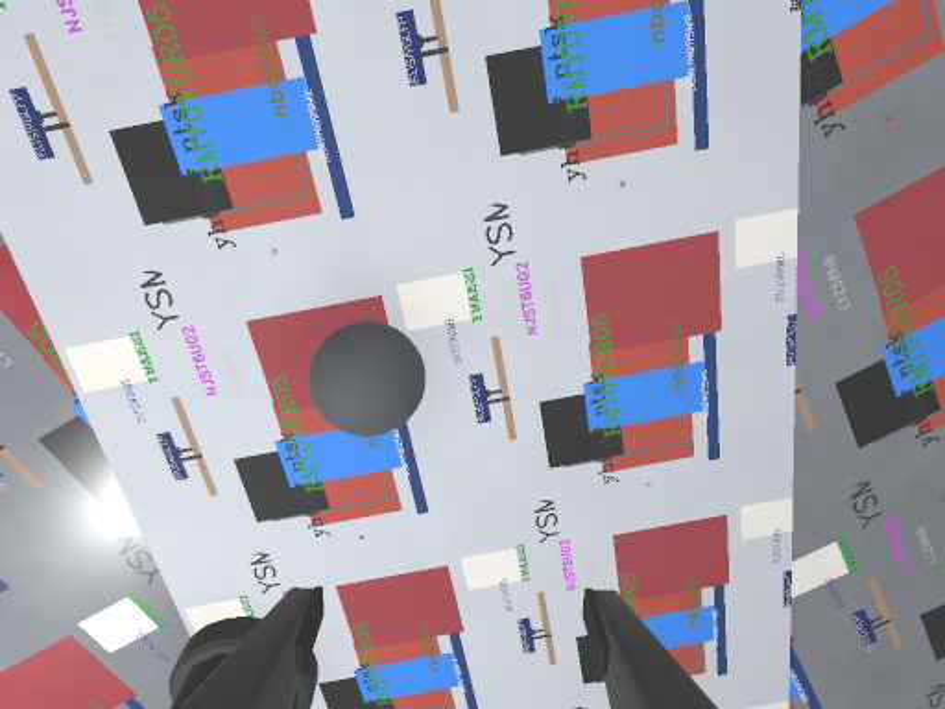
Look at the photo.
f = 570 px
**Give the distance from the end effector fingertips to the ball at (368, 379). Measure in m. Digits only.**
0.133

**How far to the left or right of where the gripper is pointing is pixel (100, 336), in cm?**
18.7 to the left

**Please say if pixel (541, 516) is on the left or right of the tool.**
right

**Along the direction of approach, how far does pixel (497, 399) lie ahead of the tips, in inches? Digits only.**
7.3

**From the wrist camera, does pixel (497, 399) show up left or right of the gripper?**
right

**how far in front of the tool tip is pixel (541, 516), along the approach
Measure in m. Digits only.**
0.189

